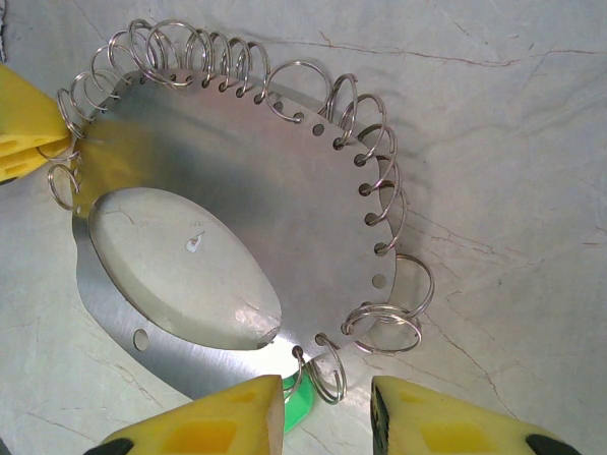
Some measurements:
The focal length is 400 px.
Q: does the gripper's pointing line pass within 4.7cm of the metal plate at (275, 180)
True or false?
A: True
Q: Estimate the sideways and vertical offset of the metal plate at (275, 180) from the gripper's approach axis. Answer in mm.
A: left 18, up 31
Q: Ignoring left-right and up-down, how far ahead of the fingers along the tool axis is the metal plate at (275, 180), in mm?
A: 69
